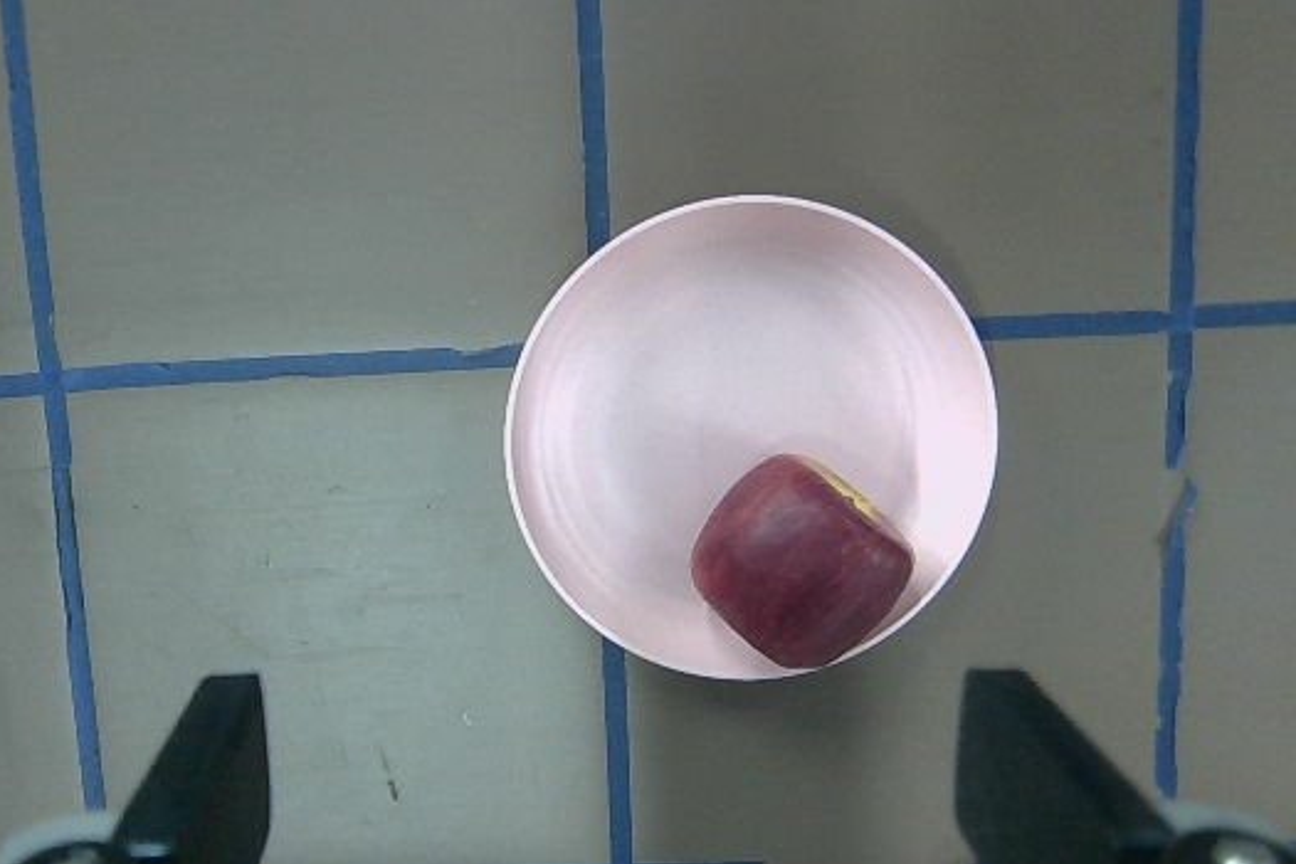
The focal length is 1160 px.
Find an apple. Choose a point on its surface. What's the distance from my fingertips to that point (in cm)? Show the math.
Where the fingertips would meet: pixel (609, 705), depth ≈ 15.9 cm
Apple: pixel (798, 564), depth ≈ 41.4 cm
Forward = object depth - fingertip depth = 41.4 - 15.9 = 25.5 cm
Right of the fingertips ≈ 8.6 cm
Down from the fingertips ≈ 1.1 cm
Distance = sqrt(forward^2 + right^2 + down^2) = sqrt(25.5^2 + 8.6^2 + 1.1^2) = 26.9 cm
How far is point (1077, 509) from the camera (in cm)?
48.6
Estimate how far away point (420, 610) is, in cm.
50.4
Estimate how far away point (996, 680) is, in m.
0.136
